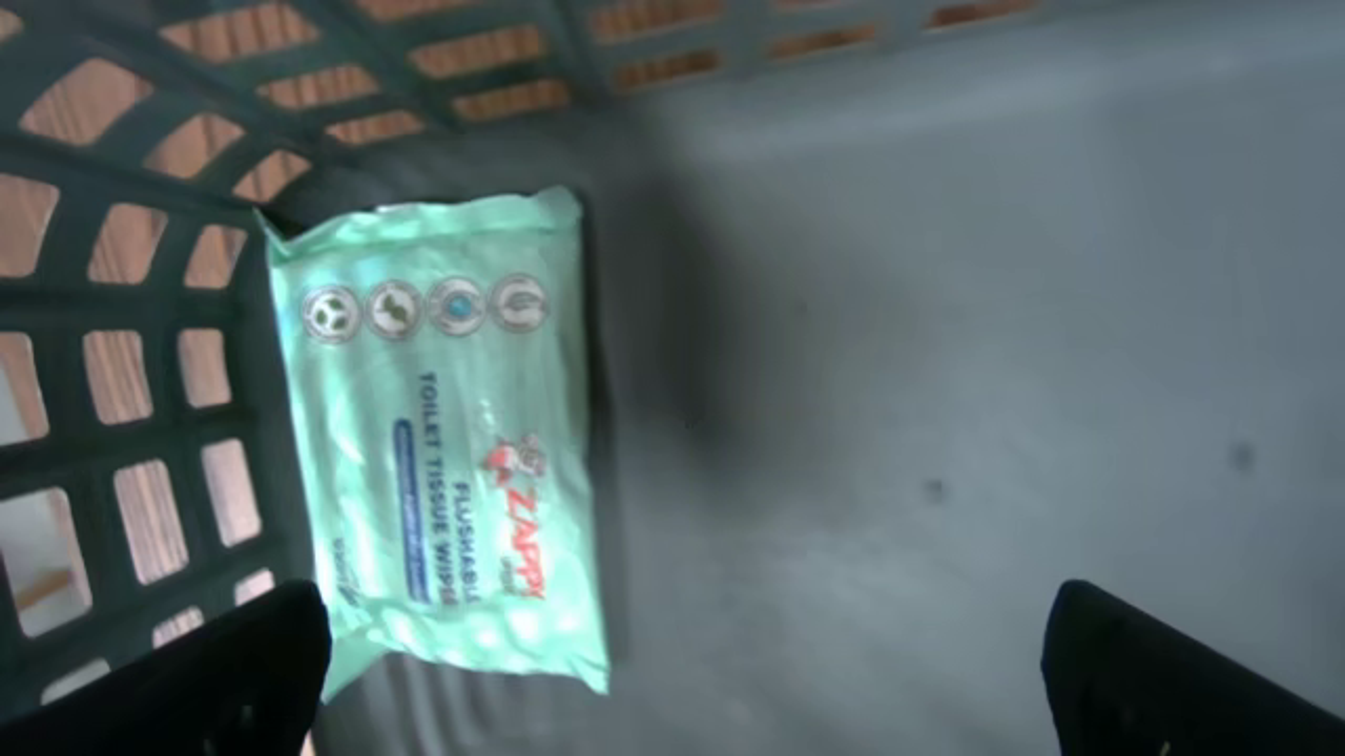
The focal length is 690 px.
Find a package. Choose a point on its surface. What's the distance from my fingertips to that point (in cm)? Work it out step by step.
Where the fingertips would meet: at (668, 621), depth ≈ 9.5 cm
Package: at (427, 292), depth ≈ 16.8 cm
Ahead = object depth − fingertip depth = 16.8 − 9.5 = 7.3 cm
Right of the fingertips ≈ -6.0 cm
Down from the fingertips ≈ -5.5 cm
Distance = √(ahead² + right² + down²) = √(7.3² + (-6.0)² + (-5.5)²) = 10.9 cm
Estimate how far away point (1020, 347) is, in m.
0.182
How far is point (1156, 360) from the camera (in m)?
0.180
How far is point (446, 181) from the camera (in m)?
0.178
